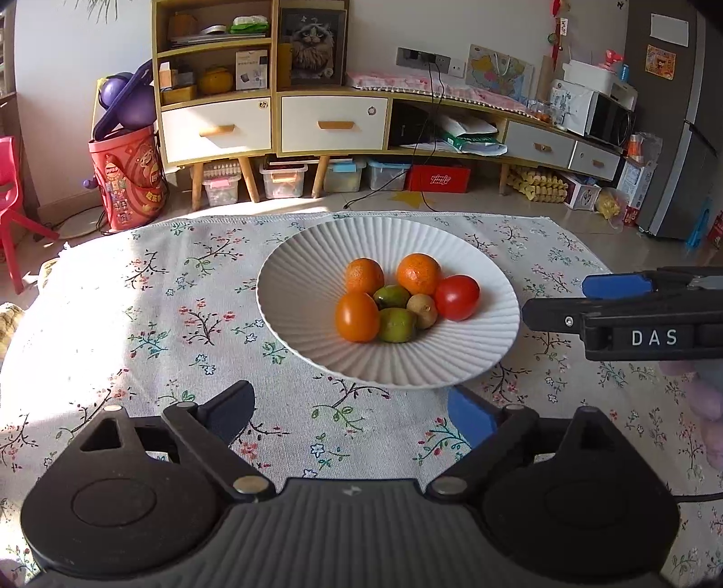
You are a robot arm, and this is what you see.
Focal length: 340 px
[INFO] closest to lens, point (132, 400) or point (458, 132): Point (132, 400)
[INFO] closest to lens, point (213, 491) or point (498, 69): Point (213, 491)
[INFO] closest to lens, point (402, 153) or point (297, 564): Point (297, 564)
